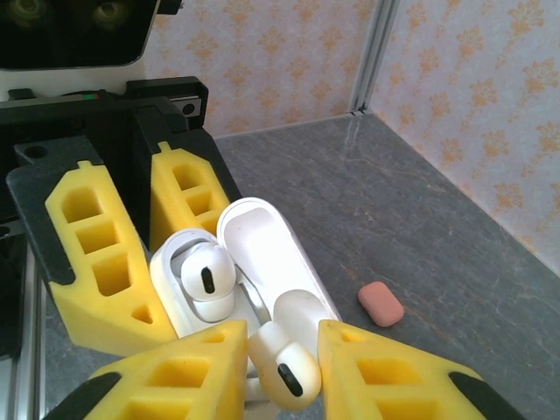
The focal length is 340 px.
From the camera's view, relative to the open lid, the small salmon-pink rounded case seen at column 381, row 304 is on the right.
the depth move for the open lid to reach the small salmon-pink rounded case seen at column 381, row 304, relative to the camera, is farther
